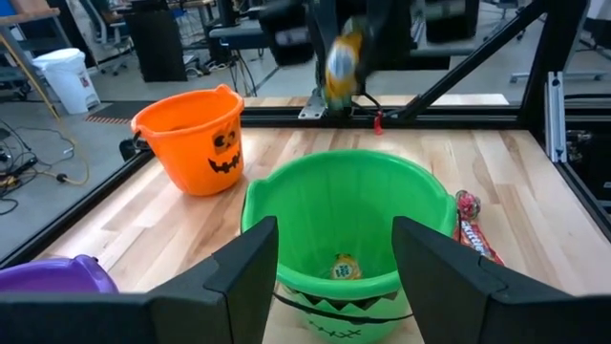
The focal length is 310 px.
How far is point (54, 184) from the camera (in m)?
2.26
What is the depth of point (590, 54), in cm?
319.9
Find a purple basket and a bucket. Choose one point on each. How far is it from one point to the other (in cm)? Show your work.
Purple basket: at (60, 275), depth ≈ 22.9 cm
Bucket: at (336, 194), depth ≈ 33.6 cm
Gap in the image plane ≈ 22.3 cm
Depth gap = 33.6 - 22.9 = 10.7 cm
Straight-line distance = √(gap in the image plane² + depth gap²) = √(22.3² + 10.7²) = 24.7 cm
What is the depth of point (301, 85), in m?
3.41
